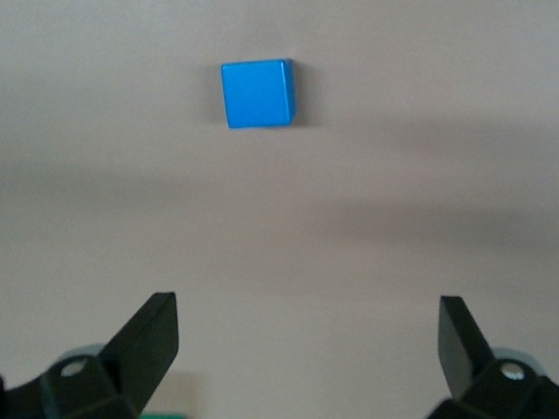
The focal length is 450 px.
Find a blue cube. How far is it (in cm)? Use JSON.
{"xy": [258, 93], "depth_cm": 33.9}
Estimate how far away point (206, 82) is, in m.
0.382
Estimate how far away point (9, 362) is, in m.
0.439
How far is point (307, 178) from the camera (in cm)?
40.2
